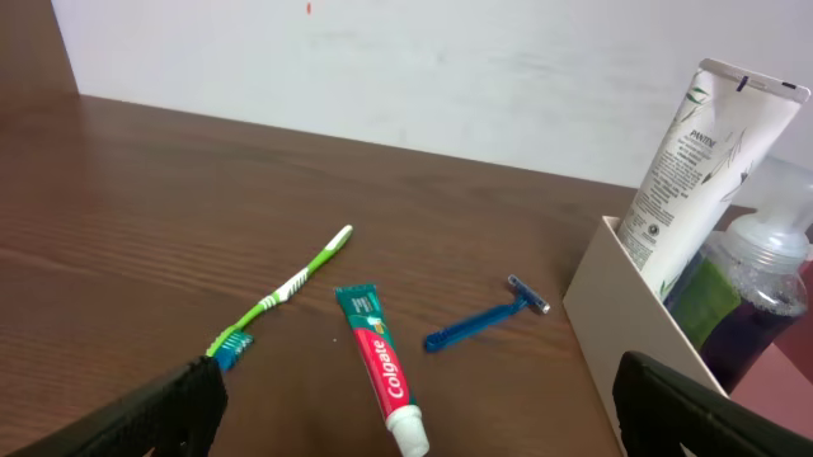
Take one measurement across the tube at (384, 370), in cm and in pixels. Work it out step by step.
Actual size ≈ 1.9 cm
Opposite edges: (370, 375), (399, 365)
Apparent size = √((399 - 370)² + (375 - 365)²) = 31 px
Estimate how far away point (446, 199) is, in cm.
50.1
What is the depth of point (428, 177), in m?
0.544
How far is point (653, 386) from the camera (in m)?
0.080
